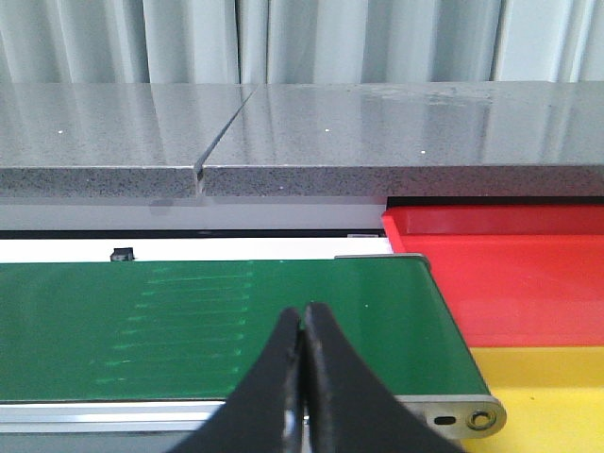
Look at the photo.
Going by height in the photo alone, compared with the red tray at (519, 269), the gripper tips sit lower.
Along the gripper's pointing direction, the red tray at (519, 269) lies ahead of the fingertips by 334 mm.
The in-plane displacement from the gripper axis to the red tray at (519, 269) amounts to 228 mm right and 152 mm down.
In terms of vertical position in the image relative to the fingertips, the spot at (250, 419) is further down.
